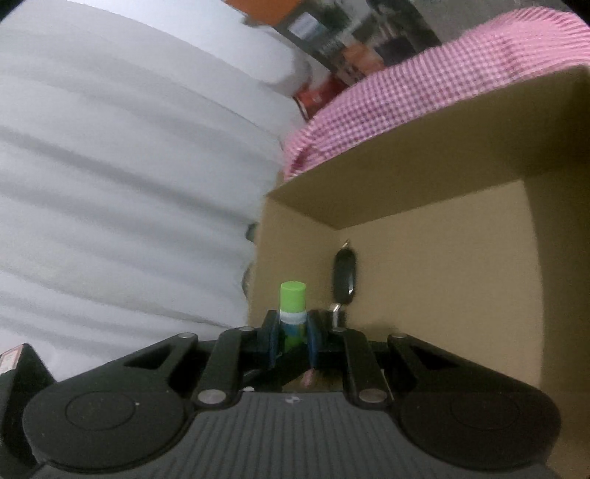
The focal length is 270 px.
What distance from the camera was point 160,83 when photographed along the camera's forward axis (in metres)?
1.006

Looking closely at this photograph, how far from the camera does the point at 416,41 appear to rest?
28.35 inches

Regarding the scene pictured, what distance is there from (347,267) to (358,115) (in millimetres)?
212

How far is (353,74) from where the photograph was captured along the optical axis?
2.975 feet

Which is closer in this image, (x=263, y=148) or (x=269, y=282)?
(x=269, y=282)

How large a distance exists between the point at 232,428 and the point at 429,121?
0.673 feet

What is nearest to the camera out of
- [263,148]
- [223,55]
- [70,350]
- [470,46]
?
[470,46]

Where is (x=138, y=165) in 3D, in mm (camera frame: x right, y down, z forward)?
(-648, -374, 987)

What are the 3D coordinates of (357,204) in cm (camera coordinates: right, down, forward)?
(6.6, -5.4, 28.7)

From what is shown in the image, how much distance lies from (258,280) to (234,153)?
110.2cm

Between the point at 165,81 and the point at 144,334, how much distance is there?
1131mm

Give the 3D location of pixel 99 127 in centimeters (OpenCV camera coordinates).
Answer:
(-80.8, -52.8, 85.7)

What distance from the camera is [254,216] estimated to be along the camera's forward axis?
4.513 feet

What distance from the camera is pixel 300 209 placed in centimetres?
30.7

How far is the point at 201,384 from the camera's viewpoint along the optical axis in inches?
2.43

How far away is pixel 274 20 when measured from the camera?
0.688m

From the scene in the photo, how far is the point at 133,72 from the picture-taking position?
915mm

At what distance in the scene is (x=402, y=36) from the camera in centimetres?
71.5

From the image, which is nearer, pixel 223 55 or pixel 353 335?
pixel 353 335

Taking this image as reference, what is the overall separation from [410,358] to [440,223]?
0.216 metres

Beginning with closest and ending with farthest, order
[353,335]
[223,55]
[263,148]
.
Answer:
1. [353,335]
2. [223,55]
3. [263,148]

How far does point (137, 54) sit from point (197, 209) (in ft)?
2.704

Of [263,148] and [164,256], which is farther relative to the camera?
[263,148]
